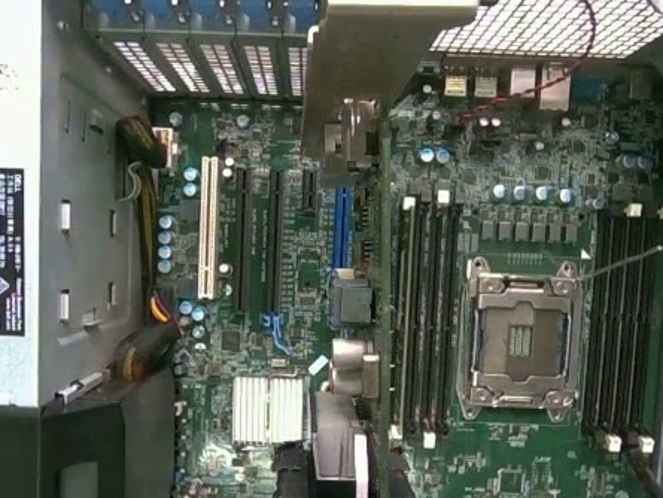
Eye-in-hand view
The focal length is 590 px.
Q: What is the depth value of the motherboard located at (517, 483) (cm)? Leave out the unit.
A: 37
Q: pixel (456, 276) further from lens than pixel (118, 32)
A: Yes.
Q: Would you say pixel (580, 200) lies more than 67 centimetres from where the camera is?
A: No.
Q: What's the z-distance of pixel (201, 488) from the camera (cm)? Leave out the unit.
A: 36
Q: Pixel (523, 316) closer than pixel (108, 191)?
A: No.
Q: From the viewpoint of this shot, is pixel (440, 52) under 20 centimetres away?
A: No.
